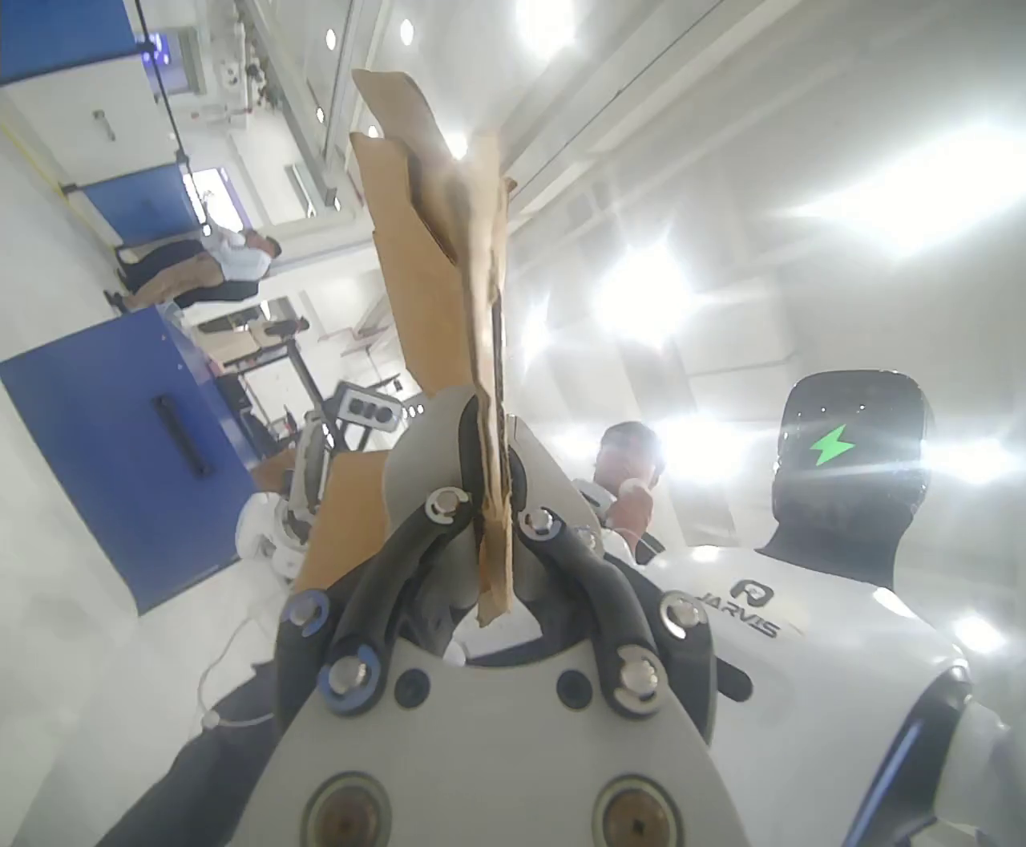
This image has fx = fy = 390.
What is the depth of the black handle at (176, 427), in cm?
57.0
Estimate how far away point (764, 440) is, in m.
4.908
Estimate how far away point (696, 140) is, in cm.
386.4
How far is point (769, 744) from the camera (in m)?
0.262
